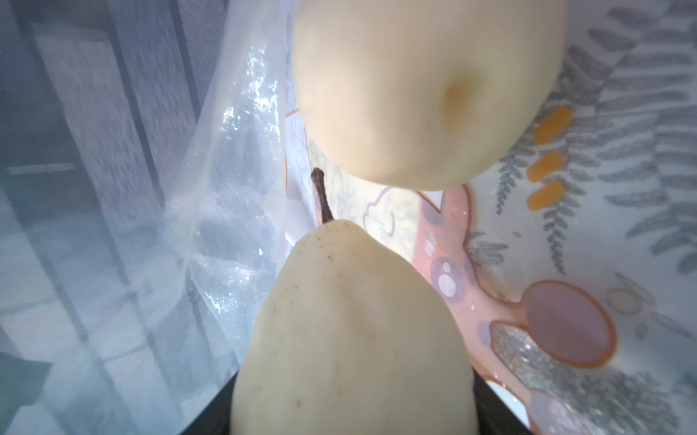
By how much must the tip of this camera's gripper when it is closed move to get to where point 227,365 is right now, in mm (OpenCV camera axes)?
(-324, 303, 537)

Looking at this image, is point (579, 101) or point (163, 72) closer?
point (579, 101)

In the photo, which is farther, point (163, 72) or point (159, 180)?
point (159, 180)

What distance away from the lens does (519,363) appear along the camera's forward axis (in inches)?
4.22

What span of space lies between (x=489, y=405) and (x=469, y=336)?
7.4 cm

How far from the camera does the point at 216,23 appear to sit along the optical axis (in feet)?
1.475

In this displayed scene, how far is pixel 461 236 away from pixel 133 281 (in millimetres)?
613

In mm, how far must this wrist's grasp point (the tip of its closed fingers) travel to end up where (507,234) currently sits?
78

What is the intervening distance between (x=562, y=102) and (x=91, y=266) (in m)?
0.661

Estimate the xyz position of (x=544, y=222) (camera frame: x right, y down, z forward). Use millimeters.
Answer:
(70, 1, 89)

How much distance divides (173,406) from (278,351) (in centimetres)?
77.5

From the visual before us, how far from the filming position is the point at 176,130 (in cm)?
45.8

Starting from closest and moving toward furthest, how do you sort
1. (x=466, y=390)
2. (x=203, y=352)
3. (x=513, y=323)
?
(x=466, y=390) < (x=513, y=323) < (x=203, y=352)

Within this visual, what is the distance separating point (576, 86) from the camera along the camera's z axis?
7.4 cm

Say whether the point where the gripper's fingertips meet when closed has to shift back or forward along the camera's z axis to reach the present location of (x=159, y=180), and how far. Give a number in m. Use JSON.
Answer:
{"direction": "forward", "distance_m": 0.367}

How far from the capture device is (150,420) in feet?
1.863

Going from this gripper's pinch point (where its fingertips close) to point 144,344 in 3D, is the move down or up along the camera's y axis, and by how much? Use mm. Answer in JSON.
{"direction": "down", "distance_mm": 198}

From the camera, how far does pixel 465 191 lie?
11.3 centimetres

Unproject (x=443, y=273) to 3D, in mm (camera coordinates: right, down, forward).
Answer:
(50, 28, 134)

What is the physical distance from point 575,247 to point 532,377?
0.191 feet

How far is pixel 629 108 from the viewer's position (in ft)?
0.217

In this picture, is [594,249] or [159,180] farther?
[159,180]

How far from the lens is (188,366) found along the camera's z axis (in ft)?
1.906

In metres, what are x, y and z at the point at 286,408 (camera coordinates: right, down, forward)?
(-0.015, 0.040, 0.055)

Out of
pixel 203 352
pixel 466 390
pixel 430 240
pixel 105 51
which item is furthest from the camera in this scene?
pixel 203 352

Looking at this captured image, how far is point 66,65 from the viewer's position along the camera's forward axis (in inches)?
14.57

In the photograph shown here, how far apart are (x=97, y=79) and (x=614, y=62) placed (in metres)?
0.601
